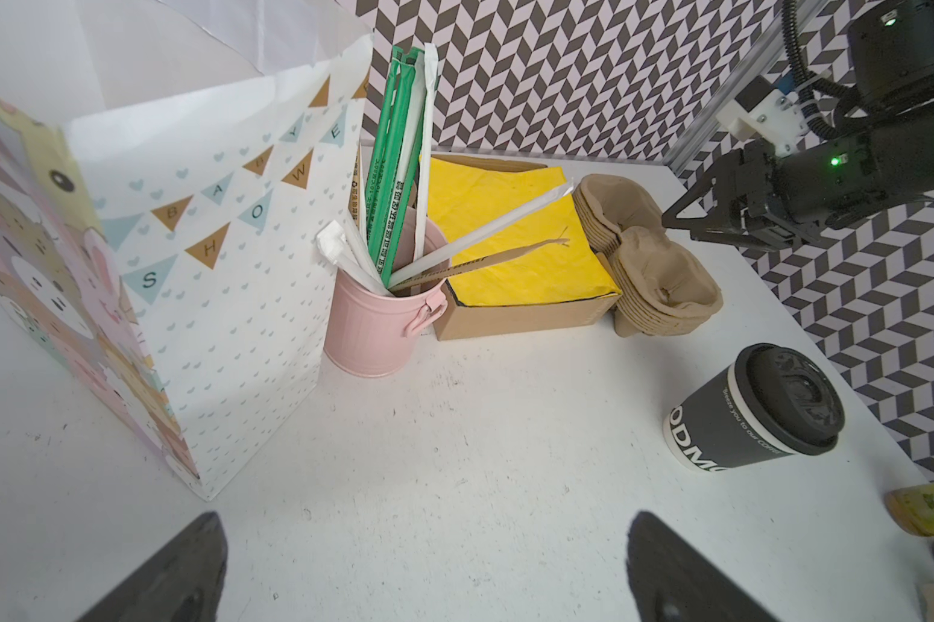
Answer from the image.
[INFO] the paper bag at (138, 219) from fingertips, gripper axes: Left by 7cm; up by 6cm; forward by 5cm
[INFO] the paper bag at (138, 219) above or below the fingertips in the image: Above
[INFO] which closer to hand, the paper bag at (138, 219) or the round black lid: The paper bag
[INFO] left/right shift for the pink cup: Left by 3cm
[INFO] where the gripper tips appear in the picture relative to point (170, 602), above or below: Above
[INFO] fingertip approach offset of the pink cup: 21cm
